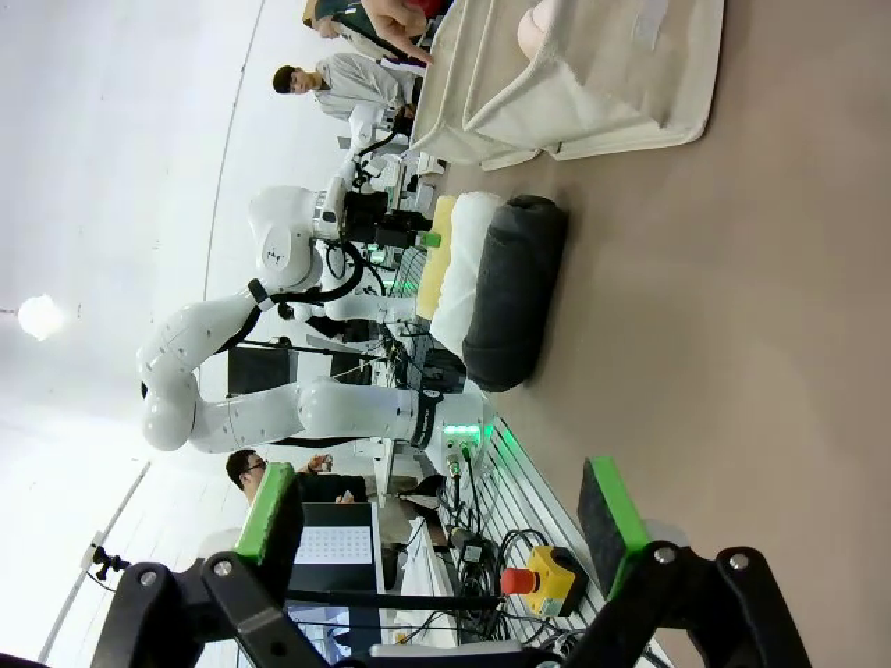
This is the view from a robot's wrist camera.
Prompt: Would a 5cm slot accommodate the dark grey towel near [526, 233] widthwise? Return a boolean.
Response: false

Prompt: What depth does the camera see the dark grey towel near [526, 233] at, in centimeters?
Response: 48.6cm or so.

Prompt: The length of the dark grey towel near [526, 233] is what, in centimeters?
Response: 21.1cm or so.

